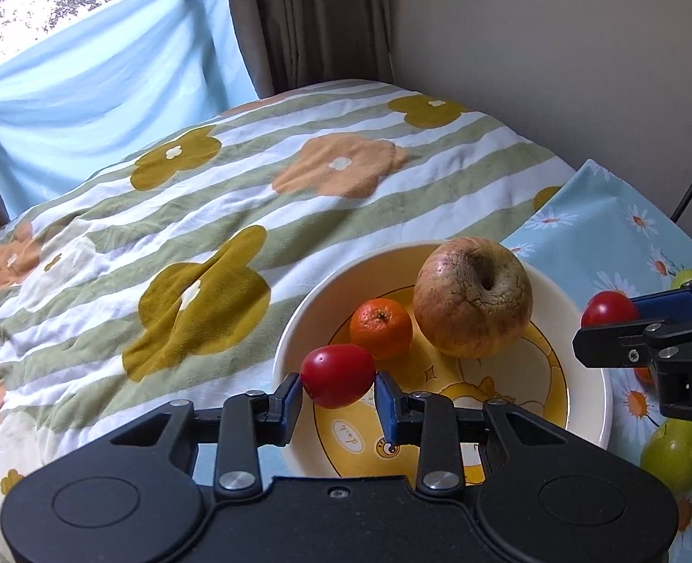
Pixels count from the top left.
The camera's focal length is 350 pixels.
> depth of the spot at pixel x=343, y=435
[centimeters]
18.1
> What is the Euclidean distance between the spot at pixel x=518, y=240 and the spot at pixel x=370, y=430? [centimeters]
23.1
> Is the spot at pixel x=370, y=430 nearer the camera than the spot at pixel x=518, y=240, or is it the reverse?
spot at pixel x=370, y=430
> Which is nearest the camera out of the spot at pixel x=418, y=202 and the spot at pixel x=148, y=375?
spot at pixel x=148, y=375
> Based on this photo, what's the distance between the spot at pixel x=418, y=202 and the spot at pixel x=192, y=336? [centimeters]
43.6
> Say which is nearer to the lens: the spot at pixel x=183, y=111 or the spot at pixel x=192, y=336.
spot at pixel x=192, y=336
